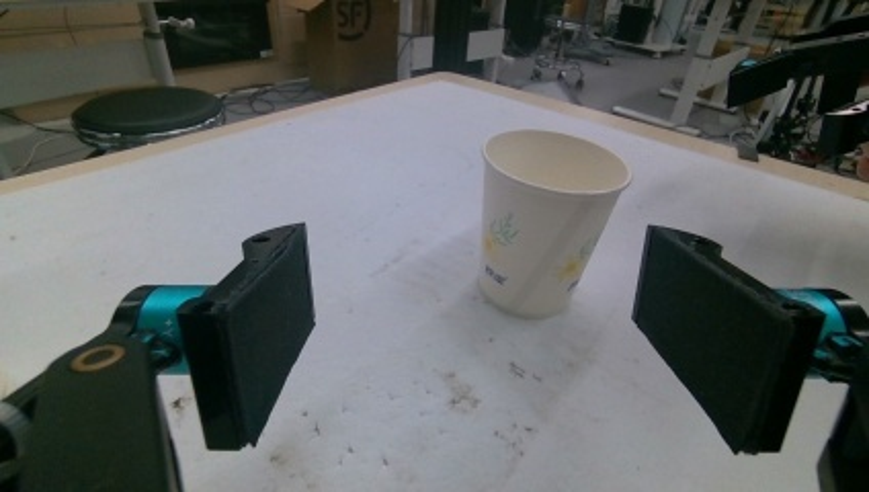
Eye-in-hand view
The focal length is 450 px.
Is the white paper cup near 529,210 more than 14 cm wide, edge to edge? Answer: no
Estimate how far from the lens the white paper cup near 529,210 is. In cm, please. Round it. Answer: 20
